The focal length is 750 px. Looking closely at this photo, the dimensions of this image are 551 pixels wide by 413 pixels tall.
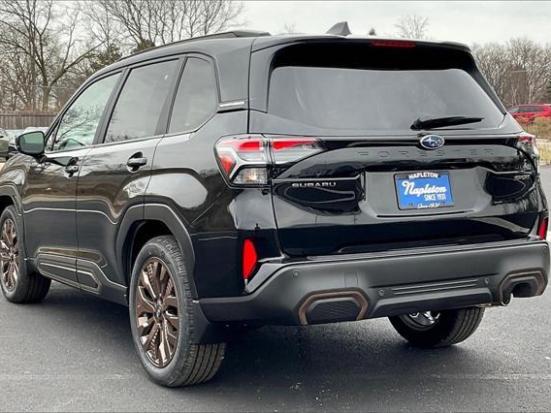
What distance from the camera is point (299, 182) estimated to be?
10.9 ft

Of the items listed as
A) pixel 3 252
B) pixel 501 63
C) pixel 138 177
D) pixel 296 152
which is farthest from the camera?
pixel 501 63

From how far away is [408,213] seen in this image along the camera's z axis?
353 cm

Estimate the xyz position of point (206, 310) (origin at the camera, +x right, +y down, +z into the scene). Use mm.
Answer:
(-324, 488, 3517)

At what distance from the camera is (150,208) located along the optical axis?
3897mm

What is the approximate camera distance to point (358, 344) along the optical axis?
486 centimetres

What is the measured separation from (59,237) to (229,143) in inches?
83.1

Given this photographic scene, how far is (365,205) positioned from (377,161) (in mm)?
211

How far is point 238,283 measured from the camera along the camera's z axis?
11.1 feet

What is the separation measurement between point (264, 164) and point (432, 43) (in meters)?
1.27

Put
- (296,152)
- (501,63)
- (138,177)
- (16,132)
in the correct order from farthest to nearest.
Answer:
1. (501,63)
2. (16,132)
3. (138,177)
4. (296,152)

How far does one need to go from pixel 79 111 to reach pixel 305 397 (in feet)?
8.84

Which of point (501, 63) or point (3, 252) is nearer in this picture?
point (3, 252)

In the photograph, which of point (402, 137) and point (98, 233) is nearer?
point (402, 137)

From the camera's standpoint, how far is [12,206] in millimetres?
5938

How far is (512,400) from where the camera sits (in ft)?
12.5

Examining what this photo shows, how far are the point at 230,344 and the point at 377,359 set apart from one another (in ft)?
3.21

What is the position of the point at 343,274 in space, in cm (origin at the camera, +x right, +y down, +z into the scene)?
(30, 30, 332)

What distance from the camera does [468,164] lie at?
145 inches

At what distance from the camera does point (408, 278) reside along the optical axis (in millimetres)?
3455

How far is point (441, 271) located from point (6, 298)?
391cm

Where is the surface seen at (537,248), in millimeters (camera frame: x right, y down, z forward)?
(1330, 214, 3827)

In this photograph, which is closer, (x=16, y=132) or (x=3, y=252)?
(x=3, y=252)
